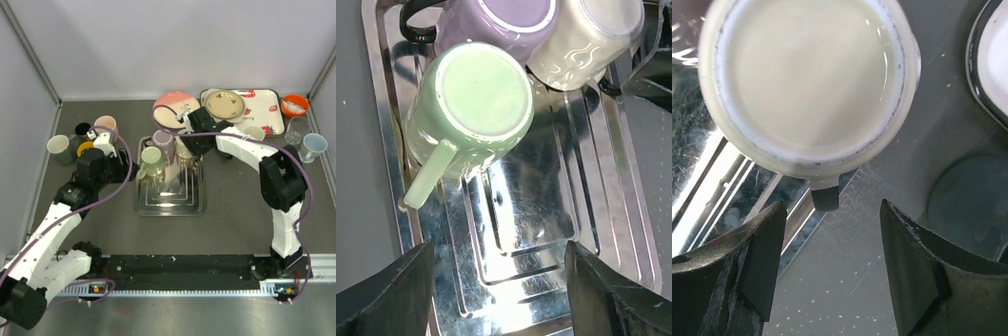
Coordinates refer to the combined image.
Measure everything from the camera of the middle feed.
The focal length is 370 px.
1. How far must the jaws travel forward to reach the level of the ribbed steel tray at <620, 261>?
around 12.3 cm
2. Which direction, left or right, aligns the end effector with the ribbed steel tray at <620, 261>?
right
